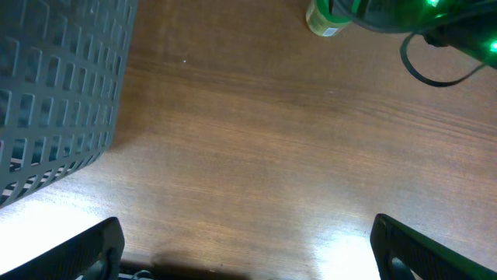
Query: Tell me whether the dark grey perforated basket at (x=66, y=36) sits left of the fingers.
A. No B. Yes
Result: B
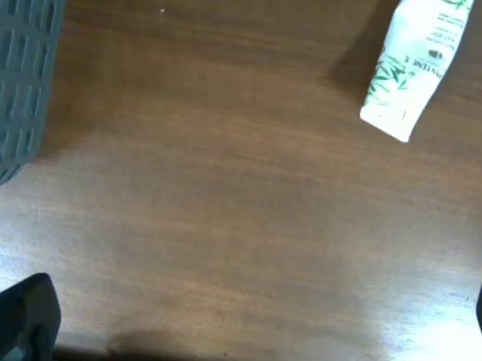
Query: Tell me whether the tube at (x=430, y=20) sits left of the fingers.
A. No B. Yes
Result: A
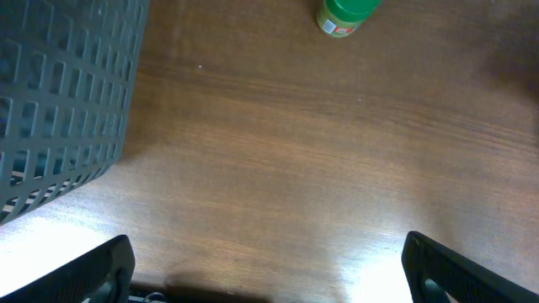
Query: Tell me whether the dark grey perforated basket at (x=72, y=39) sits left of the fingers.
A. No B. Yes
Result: B
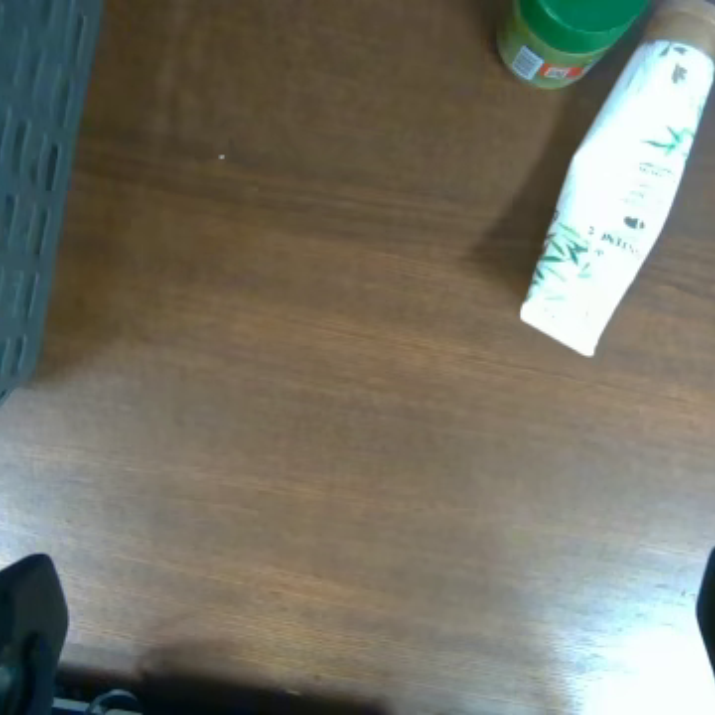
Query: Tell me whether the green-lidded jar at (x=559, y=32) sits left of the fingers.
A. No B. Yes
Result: A
